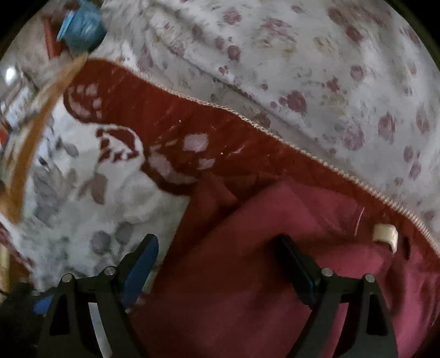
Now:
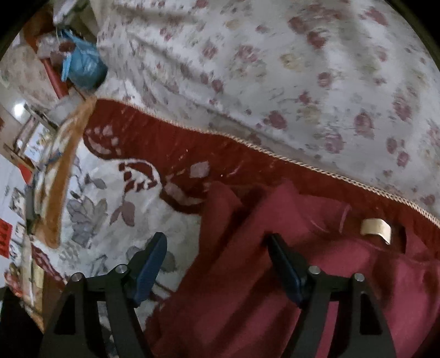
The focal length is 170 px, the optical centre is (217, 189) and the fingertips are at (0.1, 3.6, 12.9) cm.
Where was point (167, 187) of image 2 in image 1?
[151, 159]
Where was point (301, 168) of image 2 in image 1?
[311, 160]
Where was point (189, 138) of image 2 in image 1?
[184, 107]
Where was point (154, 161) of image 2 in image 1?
[139, 129]
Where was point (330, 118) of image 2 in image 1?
[356, 111]
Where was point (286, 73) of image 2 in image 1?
[317, 56]
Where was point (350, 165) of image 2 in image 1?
[363, 166]
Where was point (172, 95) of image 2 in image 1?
[174, 59]
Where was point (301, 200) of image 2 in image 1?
[313, 195]
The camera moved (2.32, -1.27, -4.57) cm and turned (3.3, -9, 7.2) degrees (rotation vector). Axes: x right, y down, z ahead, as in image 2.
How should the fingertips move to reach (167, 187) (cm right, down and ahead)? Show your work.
Match in image 1: (151, 159)
Lens distortion: too large to triangulate
Depth ≈ 22.6 cm
Right of the camera ≈ -6.9 cm
Down from the camera ≈ -0.3 cm
From the fingertips = (right, down, depth) - fingertips = (-6.9, -0.3, 22.6) - (0.1, 3.6, 12.9) = (-7.0, -3.9, 9.7) cm
Between the fingers? no
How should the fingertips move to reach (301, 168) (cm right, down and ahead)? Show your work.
Match in image 1: (311, 160)
Lens distortion: too large to triangulate
Depth ≈ 20.5 cm
Right of the camera ≈ 11.3 cm
Down from the camera ≈ -2.8 cm
From the fingertips = (right, down, depth) - fingertips = (11.3, -2.8, 20.5) - (0.1, 3.6, 12.9) = (11.2, -6.4, 7.6) cm
Between the fingers? no
